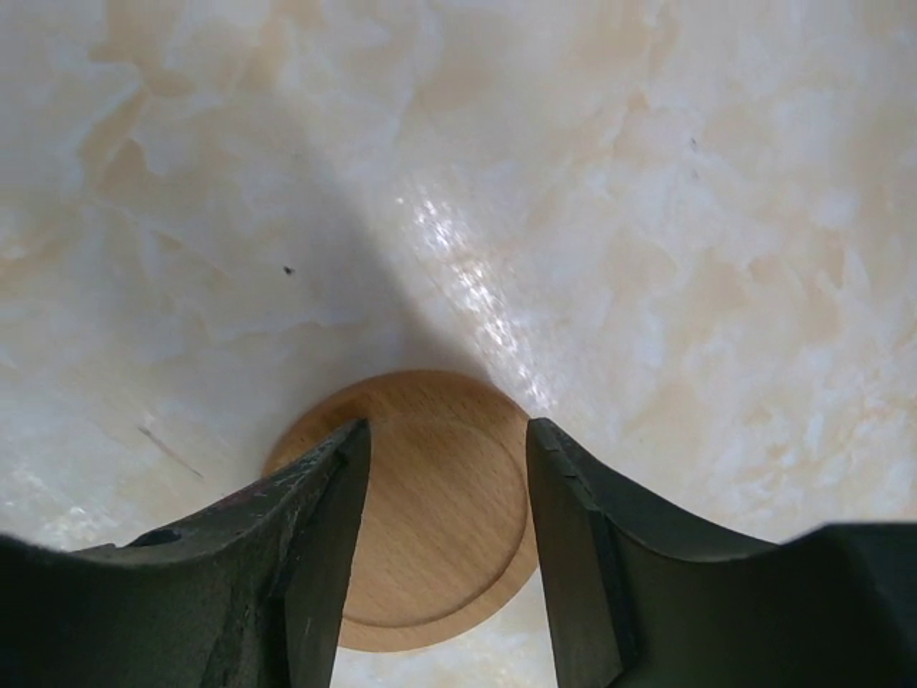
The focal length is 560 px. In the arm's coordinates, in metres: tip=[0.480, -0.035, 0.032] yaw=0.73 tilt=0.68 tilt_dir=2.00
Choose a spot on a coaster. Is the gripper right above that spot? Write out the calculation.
Coaster: at (444, 555)
Where the gripper would land: (437, 413)
Offset right in the picture ≈ 0.002 m
Offset up in the picture ≈ -0.045 m
Picture right, in the arm's axes = (cos(yaw), sin(yaw)) = (cos(0.73), sin(0.73)) = (0.745, 0.667)
Picture up, in the arm's axes = (-sin(yaw), cos(yaw)) = (-0.667, 0.745)
Move = offset right × picture right + offset up × picture up = 0.002 × (0.745, 0.667) + (-0.045) × (-0.667, 0.745) = (0.032, -0.032) m
Goal = tip + move = (0.480, -0.035) + (0.032, -0.032) = (0.512, -0.067) m
Distance to move = √(0.032² + (-0.032)²) = 0.045 m
Lined up (within 0.02 m)? 0.045 ≥ 0.02, so no
